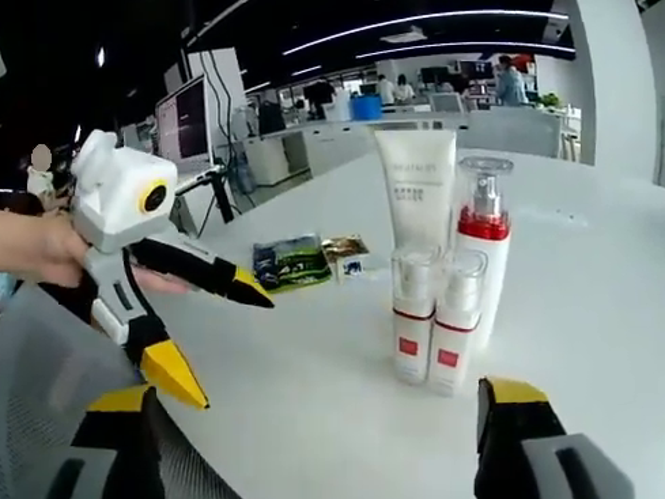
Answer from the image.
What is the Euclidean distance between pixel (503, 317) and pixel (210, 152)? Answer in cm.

approx. 64.4 cm

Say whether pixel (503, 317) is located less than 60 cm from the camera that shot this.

yes

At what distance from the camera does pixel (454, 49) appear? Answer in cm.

approx. 386.6 cm

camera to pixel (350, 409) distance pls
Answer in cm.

approx. 20.4 cm

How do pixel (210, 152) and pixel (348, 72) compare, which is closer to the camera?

pixel (210, 152)

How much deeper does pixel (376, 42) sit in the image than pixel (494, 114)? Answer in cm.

approx. 324.4 cm

